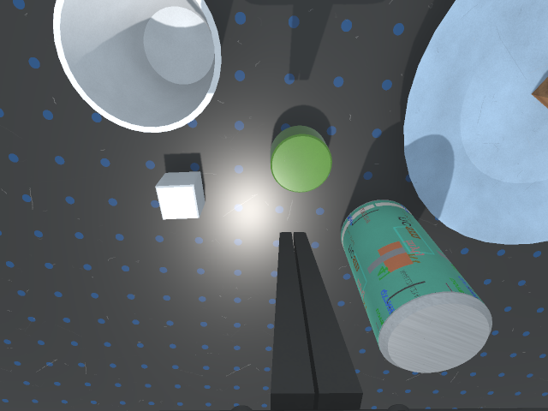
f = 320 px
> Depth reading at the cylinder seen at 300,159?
23.5 centimetres
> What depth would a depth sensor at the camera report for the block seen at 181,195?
24.4 centimetres
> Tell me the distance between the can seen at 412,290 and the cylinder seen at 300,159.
11.4 centimetres
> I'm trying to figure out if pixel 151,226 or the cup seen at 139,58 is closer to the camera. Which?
the cup seen at 139,58
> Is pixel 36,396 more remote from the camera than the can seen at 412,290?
yes
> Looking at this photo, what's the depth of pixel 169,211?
25.1 centimetres
